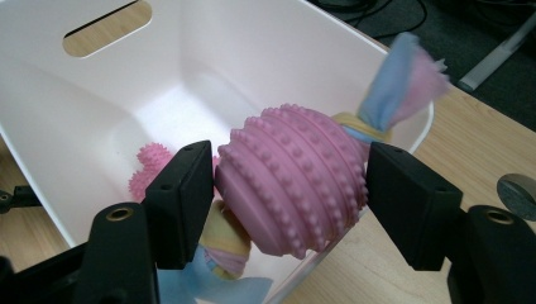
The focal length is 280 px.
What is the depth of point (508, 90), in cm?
119.4
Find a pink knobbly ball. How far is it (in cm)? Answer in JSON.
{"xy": [293, 177], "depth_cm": 8.4}
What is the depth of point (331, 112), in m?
0.229
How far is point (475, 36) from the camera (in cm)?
137.2
